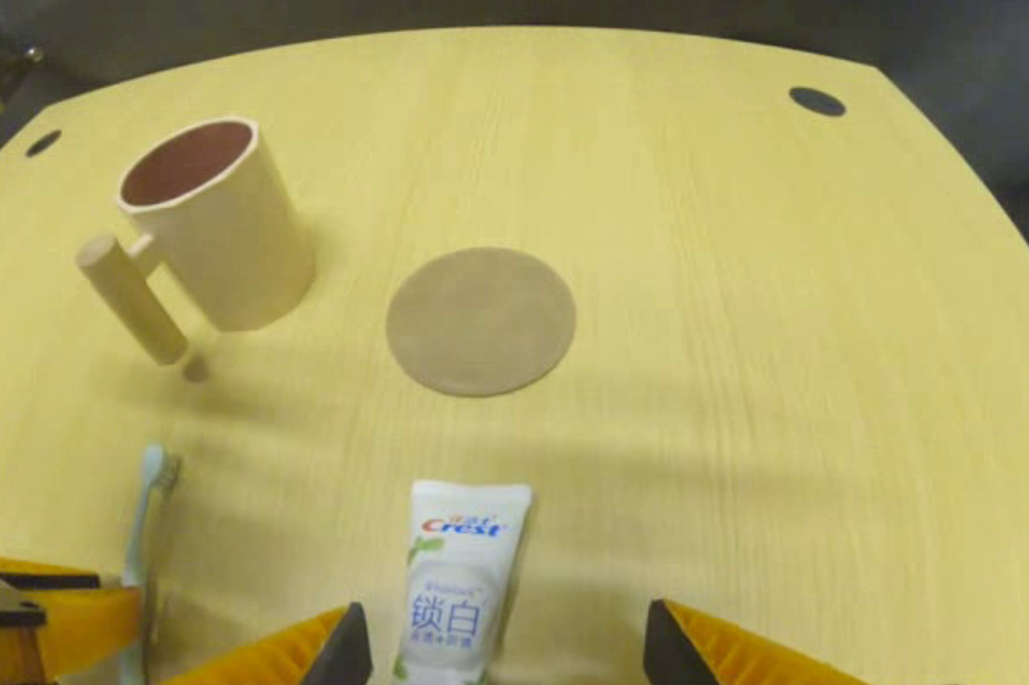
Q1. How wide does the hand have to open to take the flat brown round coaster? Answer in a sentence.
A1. The real-world width of the flat brown round coaster is close to 0.09 metres.

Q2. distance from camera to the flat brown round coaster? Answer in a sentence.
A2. The distance from the camera to the flat brown round coaster comes out to 0.25 metres.

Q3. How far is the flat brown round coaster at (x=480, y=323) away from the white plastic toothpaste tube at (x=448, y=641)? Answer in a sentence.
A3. Taking depth into account, the flat brown round coaster and the white plastic toothpaste tube are 0.15 metres apart.

